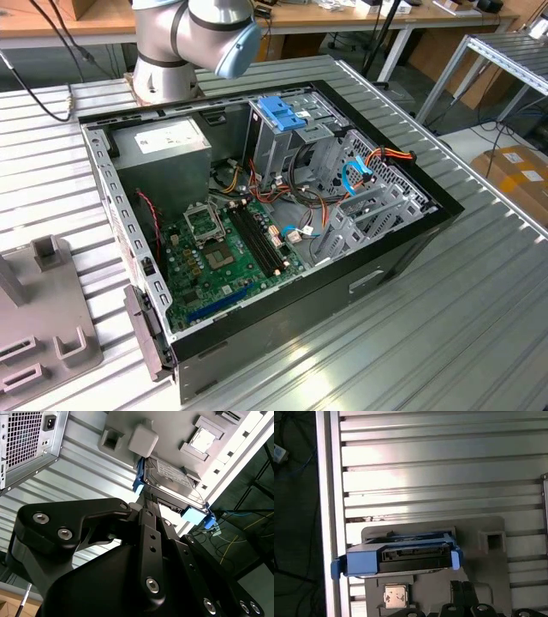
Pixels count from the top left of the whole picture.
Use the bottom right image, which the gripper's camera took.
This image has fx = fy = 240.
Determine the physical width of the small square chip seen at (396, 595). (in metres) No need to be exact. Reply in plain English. The physical width of the small square chip seen at (396, 595) comes out to 0.03 m.
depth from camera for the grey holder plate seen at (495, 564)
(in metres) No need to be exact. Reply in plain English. Seen from the camera, the grey holder plate seen at (495, 564) lies at a depth of 0.37 m.
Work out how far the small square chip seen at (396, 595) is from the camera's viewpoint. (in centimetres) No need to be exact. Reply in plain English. From the viewpoint of this photo, the small square chip seen at (396, 595) is 35 cm away.
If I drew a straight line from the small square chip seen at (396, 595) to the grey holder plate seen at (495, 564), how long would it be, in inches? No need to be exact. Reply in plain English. The vector from the small square chip seen at (396, 595) to the grey holder plate seen at (495, 564) has a length of 6 in.
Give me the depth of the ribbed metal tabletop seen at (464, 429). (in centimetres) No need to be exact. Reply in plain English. From where the picture was taken, the ribbed metal tabletop seen at (464, 429) is about 38 cm away.
